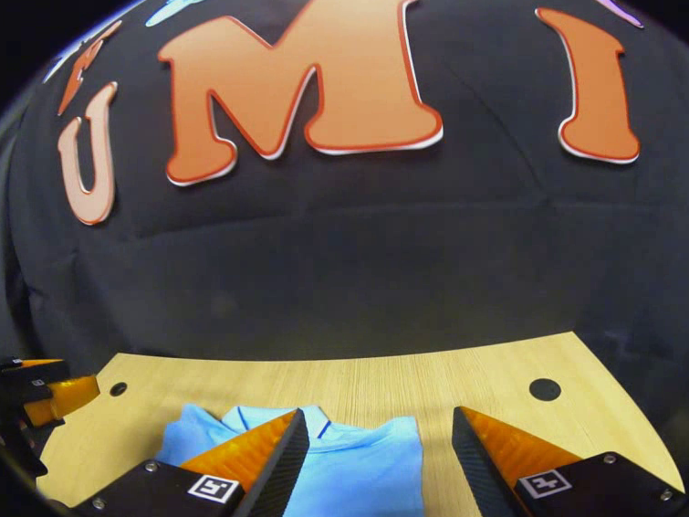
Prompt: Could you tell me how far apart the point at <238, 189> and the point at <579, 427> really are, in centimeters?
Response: 55.4 cm

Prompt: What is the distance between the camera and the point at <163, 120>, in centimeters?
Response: 28.2 cm

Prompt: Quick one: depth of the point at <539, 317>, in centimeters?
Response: 39.8 cm

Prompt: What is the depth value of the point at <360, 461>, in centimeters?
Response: 25.7 cm

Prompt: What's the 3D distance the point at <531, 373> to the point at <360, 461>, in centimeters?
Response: 29.8 cm

